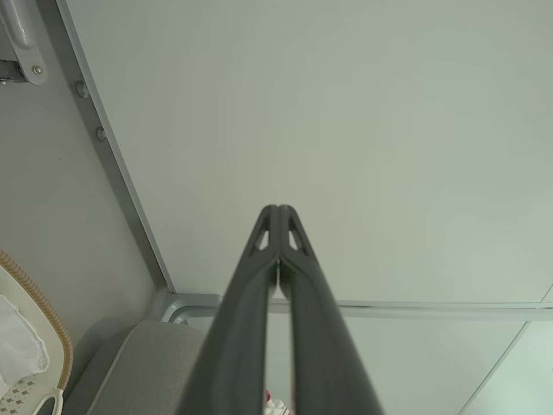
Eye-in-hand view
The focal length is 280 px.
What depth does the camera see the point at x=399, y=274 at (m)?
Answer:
approximately 0.784 m
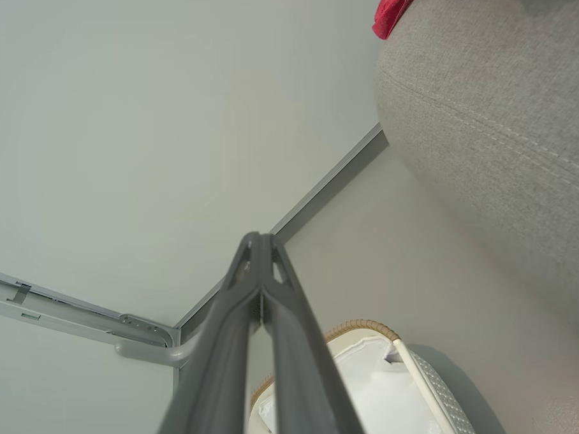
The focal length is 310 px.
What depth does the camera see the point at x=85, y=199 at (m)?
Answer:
approximately 0.606 m
